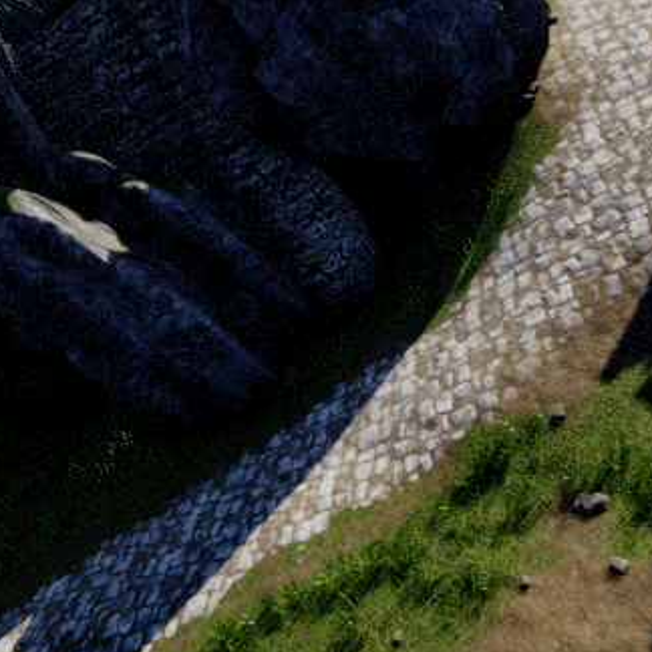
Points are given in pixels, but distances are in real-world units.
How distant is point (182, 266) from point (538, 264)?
7088mm

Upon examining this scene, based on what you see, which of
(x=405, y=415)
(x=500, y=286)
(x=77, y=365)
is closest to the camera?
(x=405, y=415)

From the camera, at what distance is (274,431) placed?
12.4 m

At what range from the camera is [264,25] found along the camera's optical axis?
1180cm

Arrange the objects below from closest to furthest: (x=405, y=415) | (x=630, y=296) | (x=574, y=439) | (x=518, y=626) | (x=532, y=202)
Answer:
1. (x=518, y=626)
2. (x=574, y=439)
3. (x=630, y=296)
4. (x=405, y=415)
5. (x=532, y=202)

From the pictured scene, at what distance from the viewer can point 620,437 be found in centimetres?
811

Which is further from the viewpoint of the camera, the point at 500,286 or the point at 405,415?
the point at 500,286

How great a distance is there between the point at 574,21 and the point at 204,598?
556 inches

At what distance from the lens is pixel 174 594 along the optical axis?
990cm

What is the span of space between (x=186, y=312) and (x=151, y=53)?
5.79m

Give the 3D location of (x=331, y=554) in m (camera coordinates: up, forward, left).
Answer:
(-3.33, 9.10, -0.06)

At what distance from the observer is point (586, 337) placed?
971 cm

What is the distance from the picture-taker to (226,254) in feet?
45.2

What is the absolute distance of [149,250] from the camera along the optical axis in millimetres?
13245

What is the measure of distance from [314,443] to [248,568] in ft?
8.67

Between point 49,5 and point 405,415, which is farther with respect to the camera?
point 49,5

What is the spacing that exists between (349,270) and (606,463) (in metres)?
7.91

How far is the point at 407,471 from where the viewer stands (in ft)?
31.9

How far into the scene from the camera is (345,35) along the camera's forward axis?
1212 cm

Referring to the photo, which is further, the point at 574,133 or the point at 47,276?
the point at 574,133

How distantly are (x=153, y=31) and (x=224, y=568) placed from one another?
10.8m

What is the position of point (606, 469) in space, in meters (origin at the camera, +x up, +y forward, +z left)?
(-1.82, 8.14, -3.45)

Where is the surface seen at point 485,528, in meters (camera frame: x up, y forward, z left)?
(-2.63, 8.27, -2.04)
